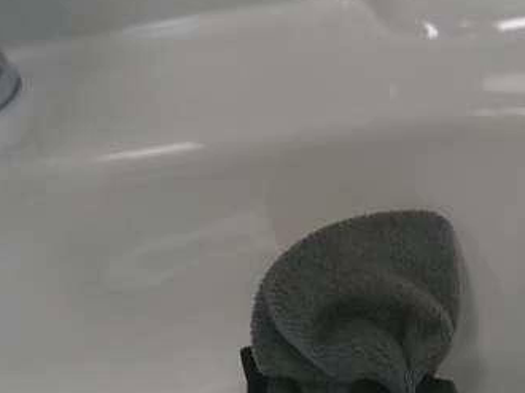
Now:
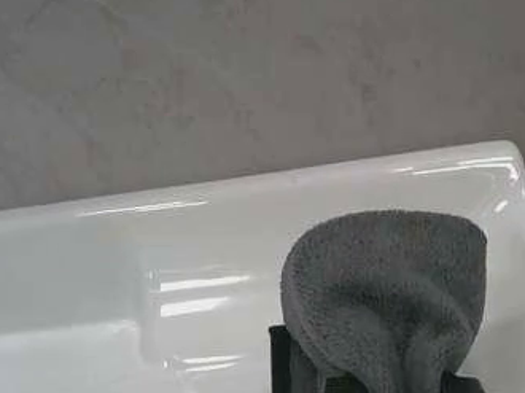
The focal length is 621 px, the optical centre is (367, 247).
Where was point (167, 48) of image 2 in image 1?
out of view
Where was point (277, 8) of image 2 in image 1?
out of view
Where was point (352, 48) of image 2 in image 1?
out of view
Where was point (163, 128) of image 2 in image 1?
out of view
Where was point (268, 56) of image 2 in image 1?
out of view
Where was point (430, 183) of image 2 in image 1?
out of view
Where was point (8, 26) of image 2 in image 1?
out of view
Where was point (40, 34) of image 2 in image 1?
out of view
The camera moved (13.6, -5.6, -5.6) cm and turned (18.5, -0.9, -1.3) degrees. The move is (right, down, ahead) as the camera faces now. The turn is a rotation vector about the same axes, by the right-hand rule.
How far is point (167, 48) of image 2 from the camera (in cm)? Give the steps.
Match in image 1: out of view, so can't triangulate
Estimated depth ≈ 30.8 cm
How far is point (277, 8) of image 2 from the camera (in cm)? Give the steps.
Match in image 1: out of view, so can't triangulate
Estimated depth ≈ 30.4 cm
